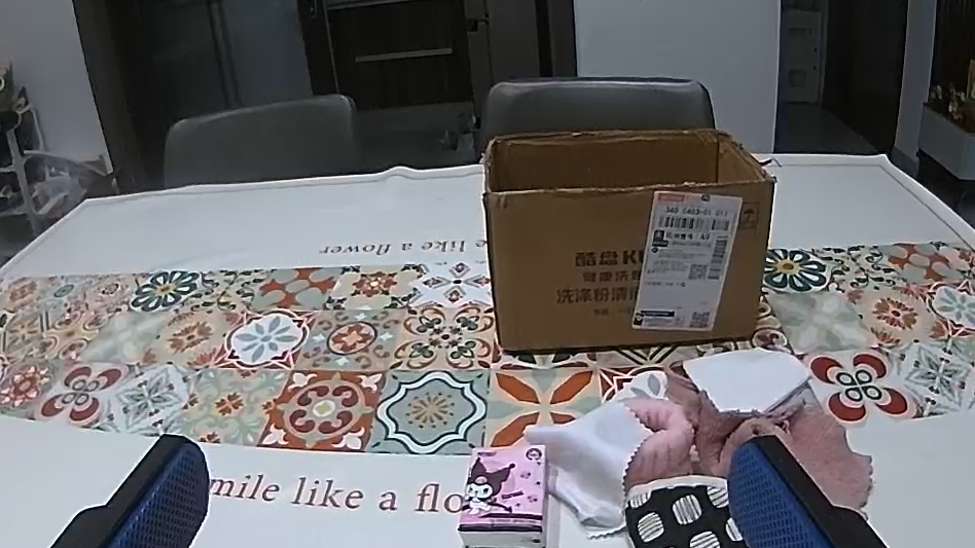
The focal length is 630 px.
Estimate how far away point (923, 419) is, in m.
0.40
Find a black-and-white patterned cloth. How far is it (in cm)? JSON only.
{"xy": [683, 534], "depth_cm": 32.8}
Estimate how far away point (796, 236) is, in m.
0.68
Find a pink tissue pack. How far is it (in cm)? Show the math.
Position in the image: (501, 515)
Edges: (464, 496), (544, 497)
Size in pixels = sqrt((544 - 464)^2 + (497 - 496)^2) = 80 px
True size: about 5.1 cm
Distance from the camera = focal length * true size / size in pixels = 630 * 5.1 / 80 = 40.2 cm
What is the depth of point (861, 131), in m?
2.98
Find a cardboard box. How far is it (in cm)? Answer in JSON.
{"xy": [575, 209], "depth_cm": 47.5}
